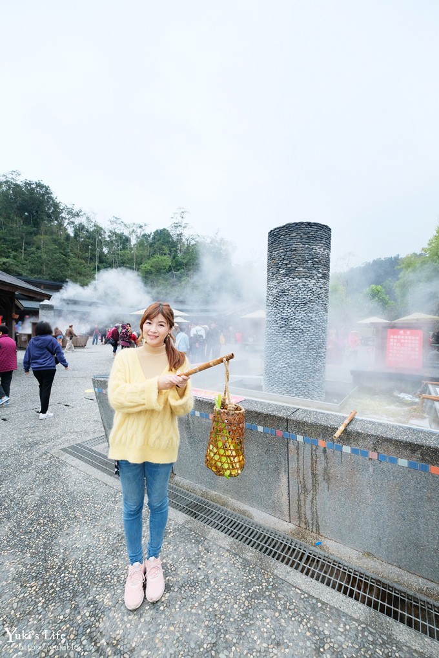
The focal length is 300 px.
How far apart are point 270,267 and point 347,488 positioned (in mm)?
5433

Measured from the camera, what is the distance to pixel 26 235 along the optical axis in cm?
4647

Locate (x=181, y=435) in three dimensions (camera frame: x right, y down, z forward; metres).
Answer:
(-0.39, 1.09, 3.02)

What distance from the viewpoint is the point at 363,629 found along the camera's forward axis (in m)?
1.69

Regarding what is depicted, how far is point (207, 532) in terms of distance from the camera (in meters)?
2.47

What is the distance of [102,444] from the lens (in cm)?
425

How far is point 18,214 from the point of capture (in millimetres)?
48812

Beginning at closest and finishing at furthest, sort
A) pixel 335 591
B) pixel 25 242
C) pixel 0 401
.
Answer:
1. pixel 335 591
2. pixel 0 401
3. pixel 25 242

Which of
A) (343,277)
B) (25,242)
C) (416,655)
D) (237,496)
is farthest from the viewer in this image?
(343,277)

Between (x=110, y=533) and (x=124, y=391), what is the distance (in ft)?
5.16

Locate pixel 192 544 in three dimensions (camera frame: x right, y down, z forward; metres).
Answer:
(-0.21, 1.71, 2.35)

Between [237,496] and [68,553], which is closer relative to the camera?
[68,553]

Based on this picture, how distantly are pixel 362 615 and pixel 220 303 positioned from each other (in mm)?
45970

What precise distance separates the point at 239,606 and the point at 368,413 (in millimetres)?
5098

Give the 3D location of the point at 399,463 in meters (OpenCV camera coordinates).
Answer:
(1.16, 0.87, 1.91)

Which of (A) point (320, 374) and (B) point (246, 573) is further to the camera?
(A) point (320, 374)

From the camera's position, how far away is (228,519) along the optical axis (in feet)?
8.68

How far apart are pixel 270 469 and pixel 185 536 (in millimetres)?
881

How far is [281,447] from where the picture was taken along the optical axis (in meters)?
2.36

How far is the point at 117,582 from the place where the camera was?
198 centimetres

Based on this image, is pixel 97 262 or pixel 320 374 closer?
pixel 320 374

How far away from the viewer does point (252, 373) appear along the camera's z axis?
1052 cm

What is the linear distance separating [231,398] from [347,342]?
15307 millimetres
